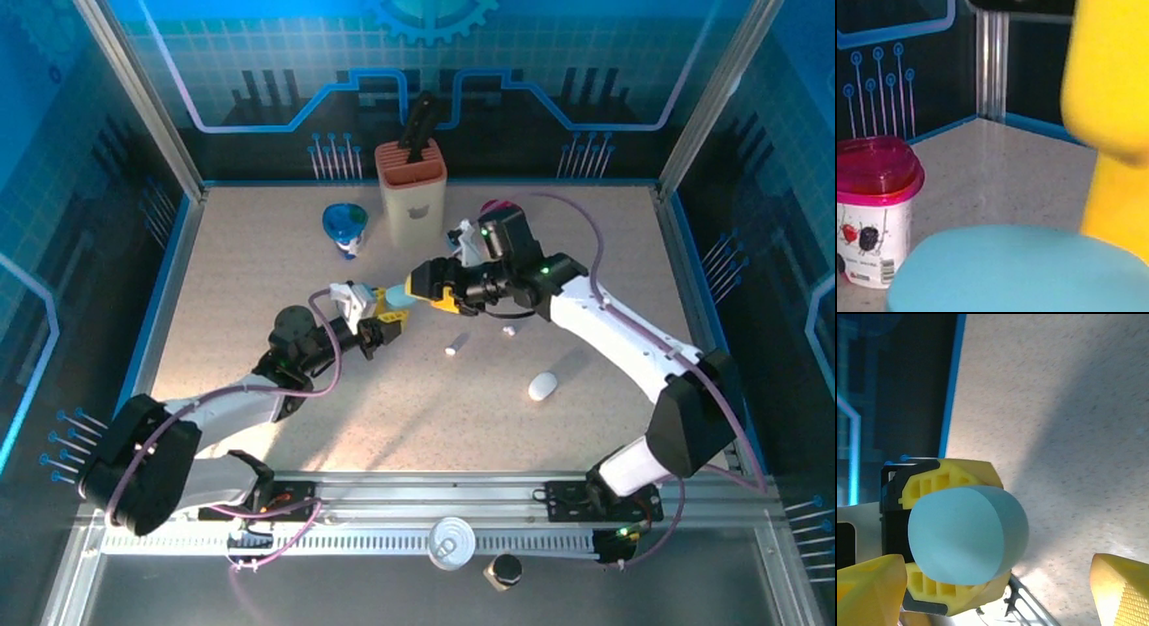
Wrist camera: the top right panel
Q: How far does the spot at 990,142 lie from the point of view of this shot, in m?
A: 0.765 meters
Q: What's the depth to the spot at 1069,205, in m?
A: 0.592 meters
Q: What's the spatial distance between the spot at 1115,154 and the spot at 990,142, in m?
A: 0.695 meters
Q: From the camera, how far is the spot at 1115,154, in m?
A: 0.070 meters
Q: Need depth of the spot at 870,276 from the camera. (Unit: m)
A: 0.437 meters
